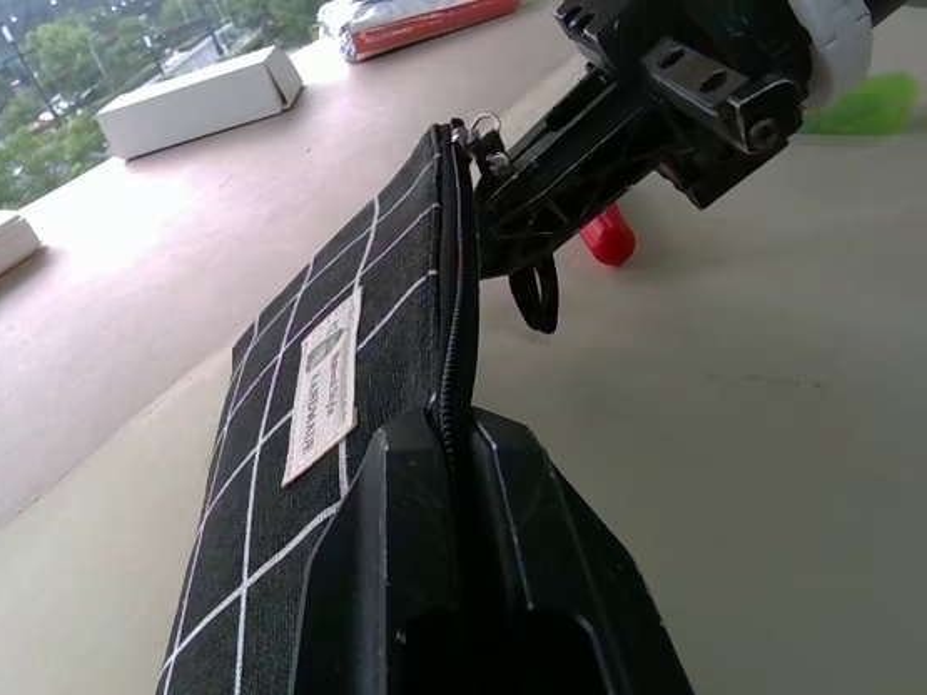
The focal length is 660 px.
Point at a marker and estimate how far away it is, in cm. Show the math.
Location: (608, 238)
Edge pixels: (592, 255), (627, 224)
Span in the image = √((627 - 592)² + (255 - 224)²) = 47 px
Actual span ≈ 1.5 cm
Distance = focal length × actual span / span in the image = 660 × 1.5 / 47 = 21.1 cm
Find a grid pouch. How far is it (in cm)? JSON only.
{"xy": [341, 360], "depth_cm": 15.5}
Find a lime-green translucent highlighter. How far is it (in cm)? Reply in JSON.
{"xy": [869, 111], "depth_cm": 24.3}
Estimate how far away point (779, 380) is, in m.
0.172
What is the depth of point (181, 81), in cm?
50.6
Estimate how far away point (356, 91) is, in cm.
47.6
